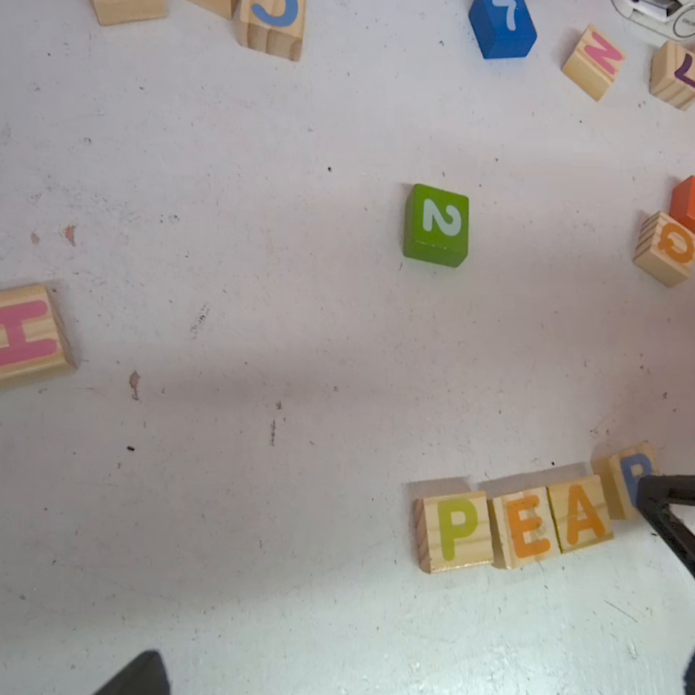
> Find the true width of the green painted cube at pixel column 438, row 210. (Unit: cm) Use a full sentence.
To grasp the green painted cube at pixel column 438, row 210, the gripper must open about 3.1 cm.
> Estimate how far from the lens the block at pixel column 13, row 346 is. (Unit: cm) Use a full sentence.
The depth of the block at pixel column 13, row 346 is 17.5 cm.
> Give the 3D distance separating the block at pixel column 13, row 346 and the white stapler at pixel column 665, row 1. (Unit: cm) Use a full sentence.
Going straight from the block at pixel column 13, row 346 to the white stapler at pixel column 665, row 1 covers 41.9 cm.
